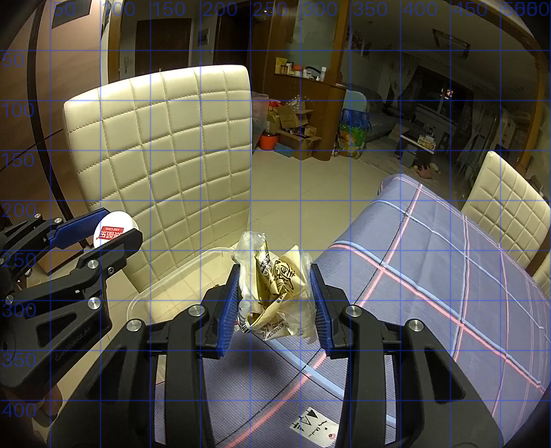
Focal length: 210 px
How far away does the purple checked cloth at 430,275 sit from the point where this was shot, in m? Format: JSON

{"value_m": 0.25}

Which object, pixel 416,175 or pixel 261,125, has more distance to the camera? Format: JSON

{"value": "pixel 416,175"}

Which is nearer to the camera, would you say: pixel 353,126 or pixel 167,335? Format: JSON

{"value": "pixel 167,335"}

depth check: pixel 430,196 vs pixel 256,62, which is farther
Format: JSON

{"value": "pixel 256,62"}

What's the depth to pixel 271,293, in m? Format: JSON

{"value_m": 0.10}

